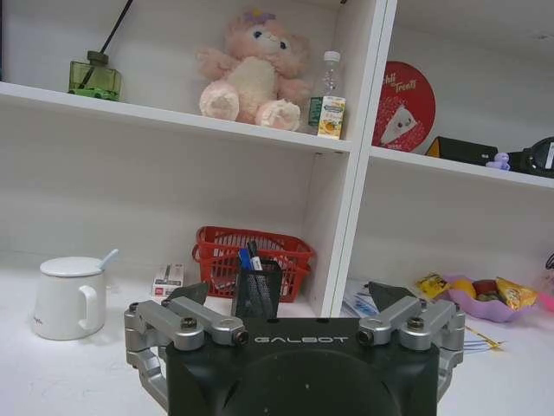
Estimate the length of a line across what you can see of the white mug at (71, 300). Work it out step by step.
True size ≈ 12.0 cm
Edge pixels: (65, 339), (79, 256)
Apparent size = √((79 - 65)² + (339 - 256)²) = 84 px
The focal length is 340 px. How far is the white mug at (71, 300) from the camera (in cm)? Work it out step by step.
Depth = focal length · true size / apparent size = 340 · 12.0 / 84 = 48.6 cm
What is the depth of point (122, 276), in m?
0.722
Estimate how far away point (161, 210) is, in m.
0.810
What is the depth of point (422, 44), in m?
0.845
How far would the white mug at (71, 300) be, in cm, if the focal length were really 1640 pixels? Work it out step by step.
Depth = focal length · true size / apparent size = 1640 · 12.0 / 84 = 234.3 cm
